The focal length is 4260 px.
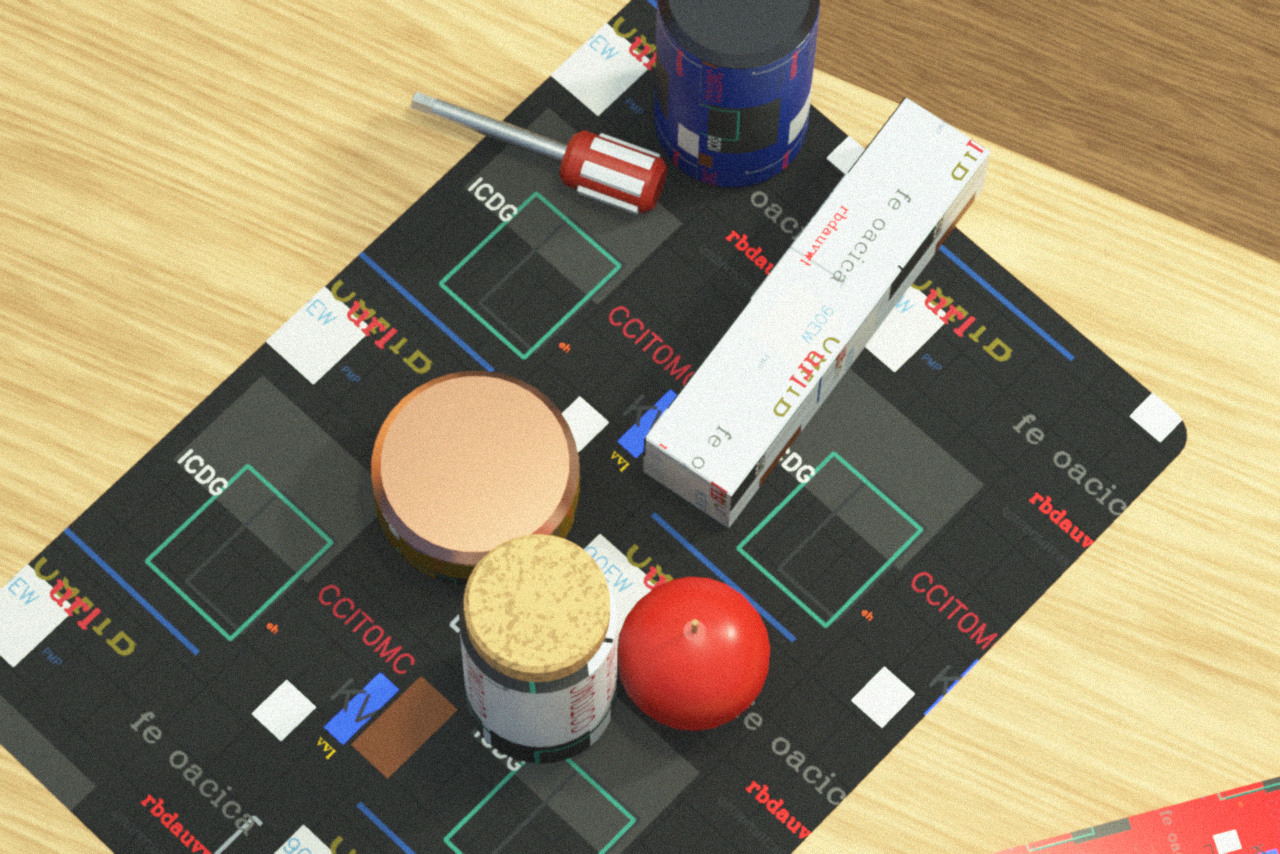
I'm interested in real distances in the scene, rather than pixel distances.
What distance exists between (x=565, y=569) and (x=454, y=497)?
112 mm

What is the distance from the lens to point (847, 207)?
5.821 ft

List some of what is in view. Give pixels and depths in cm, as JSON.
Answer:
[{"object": "jar", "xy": [539, 649], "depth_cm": 162.0}, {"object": "screwdriver", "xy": [580, 160], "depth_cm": 179.8}]

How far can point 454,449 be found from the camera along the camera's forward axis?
5.701 ft

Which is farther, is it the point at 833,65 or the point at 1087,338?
the point at 833,65

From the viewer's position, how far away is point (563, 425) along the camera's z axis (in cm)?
174.3

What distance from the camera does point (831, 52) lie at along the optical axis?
2.726 meters

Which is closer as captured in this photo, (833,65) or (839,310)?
(839,310)

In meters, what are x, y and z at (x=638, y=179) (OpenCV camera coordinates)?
(-0.001, -0.104, 1.794)

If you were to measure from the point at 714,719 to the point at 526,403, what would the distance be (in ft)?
0.509

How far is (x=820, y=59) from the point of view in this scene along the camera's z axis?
2.724 m

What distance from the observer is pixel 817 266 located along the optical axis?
1764 mm

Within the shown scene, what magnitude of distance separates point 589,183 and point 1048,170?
0.650 feet

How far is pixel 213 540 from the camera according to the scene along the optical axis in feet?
5.773

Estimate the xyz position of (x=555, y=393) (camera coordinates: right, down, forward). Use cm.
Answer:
(-3.5, -1.4, 178.5)

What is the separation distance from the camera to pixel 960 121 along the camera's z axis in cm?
270.9

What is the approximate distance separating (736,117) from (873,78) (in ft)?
3.209
